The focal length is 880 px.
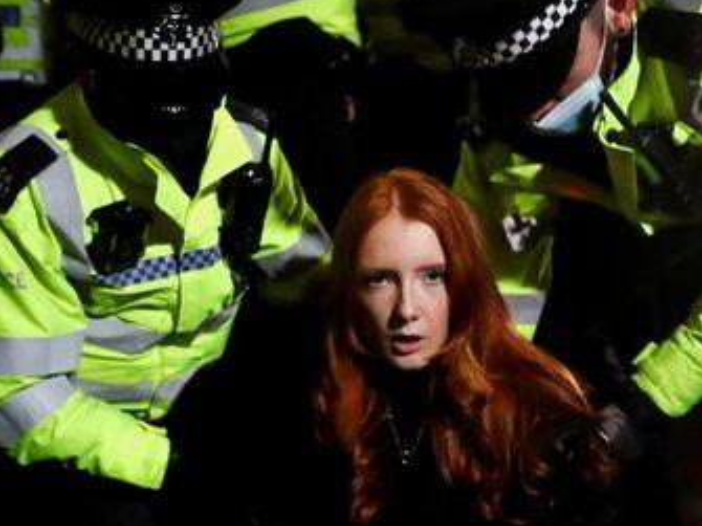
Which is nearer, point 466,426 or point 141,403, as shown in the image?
point 466,426

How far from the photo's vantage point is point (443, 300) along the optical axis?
2084mm

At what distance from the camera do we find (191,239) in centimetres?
229

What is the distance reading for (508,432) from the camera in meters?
2.04

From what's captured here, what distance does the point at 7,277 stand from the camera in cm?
209

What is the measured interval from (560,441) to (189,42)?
1260mm

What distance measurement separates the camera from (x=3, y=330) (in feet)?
6.86

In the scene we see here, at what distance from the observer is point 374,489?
2.14 m

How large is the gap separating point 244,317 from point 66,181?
2.78 feet

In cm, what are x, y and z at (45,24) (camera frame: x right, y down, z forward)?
(-143, -112, 419)

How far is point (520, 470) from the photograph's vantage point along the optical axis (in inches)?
79.7

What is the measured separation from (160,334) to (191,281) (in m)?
0.18

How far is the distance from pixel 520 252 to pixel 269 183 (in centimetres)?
72

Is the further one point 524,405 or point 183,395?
point 183,395

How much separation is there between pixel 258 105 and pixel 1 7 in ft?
7.01

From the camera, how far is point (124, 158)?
2172 millimetres

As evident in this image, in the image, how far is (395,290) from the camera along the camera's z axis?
2.07m

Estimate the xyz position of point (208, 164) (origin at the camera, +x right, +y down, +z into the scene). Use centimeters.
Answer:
(-36, -25, 226)

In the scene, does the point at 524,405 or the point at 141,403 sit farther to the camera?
the point at 141,403

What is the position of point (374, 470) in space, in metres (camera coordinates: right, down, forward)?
(0.06, 0.50, 2.15)

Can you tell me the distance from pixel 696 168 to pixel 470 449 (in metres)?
0.84
